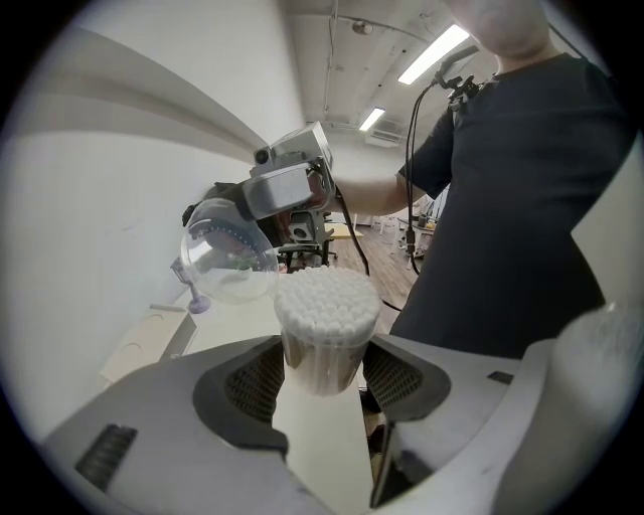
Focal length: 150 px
[request] does point (386, 343) sit closer to the lens than point (409, 366) does
[reply] no
[request] Which of the cotton swab container seen at (322, 337) and point (244, 308) is at the front, depth-wise?
[reply] cotton swab container seen at (322, 337)
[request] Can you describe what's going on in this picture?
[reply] A gripper holds a clear tub packed with cotton swabs over a white surface, while a person in a dark T-shirt stands nearby with another gripper-like device holding a clear, round object in a bright room.
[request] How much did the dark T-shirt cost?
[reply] The photo gives no way to tell what the shirt cost.
[request] Compute the depth of the swabs seen at (328, 299) in camera coordinates. Give it in inches.
[reply] 3.3
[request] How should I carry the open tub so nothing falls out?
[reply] Keep it upright and grip its sides gently.
